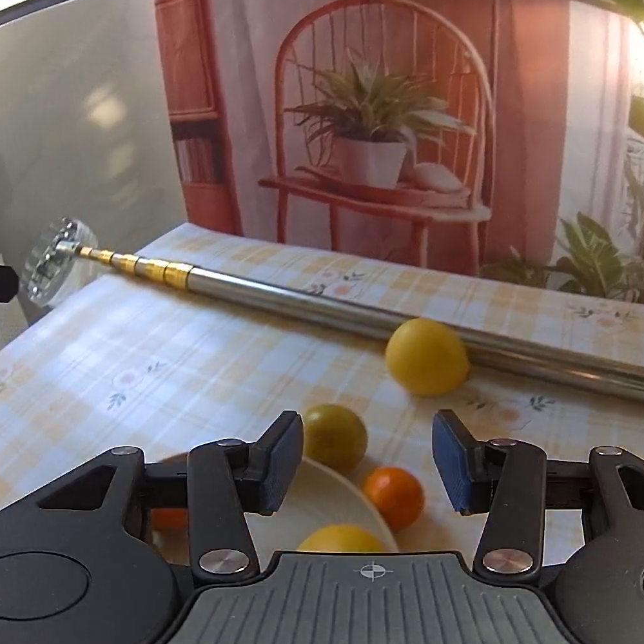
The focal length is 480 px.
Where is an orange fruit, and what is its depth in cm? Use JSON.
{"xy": [394, 497], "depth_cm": 25.2}
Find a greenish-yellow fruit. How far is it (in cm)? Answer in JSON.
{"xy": [335, 434], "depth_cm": 28.3}
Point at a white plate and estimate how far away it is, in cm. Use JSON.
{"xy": [325, 502], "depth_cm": 26.4}
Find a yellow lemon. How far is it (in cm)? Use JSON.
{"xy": [427, 357], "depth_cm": 33.5}
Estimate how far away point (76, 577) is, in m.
0.046
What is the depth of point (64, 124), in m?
1.080
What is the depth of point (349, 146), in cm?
81.1
